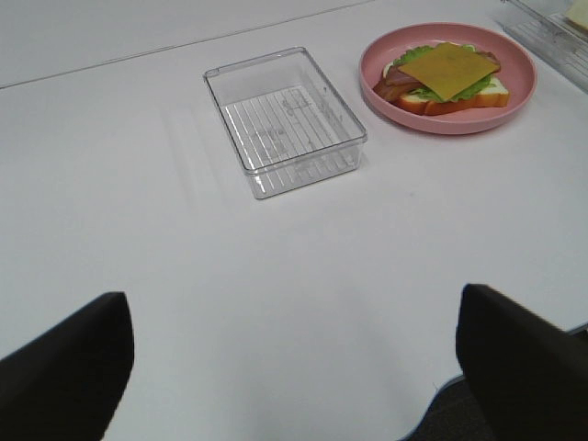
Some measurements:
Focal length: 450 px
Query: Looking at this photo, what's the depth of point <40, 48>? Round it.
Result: 70 cm.
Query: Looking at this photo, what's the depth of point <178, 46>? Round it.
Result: 68 cm.
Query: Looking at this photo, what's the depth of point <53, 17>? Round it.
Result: 76 cm.
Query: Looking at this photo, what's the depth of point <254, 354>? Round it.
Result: 37 cm.
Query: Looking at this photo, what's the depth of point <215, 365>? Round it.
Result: 36 cm.
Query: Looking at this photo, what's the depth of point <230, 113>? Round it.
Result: 57 cm.
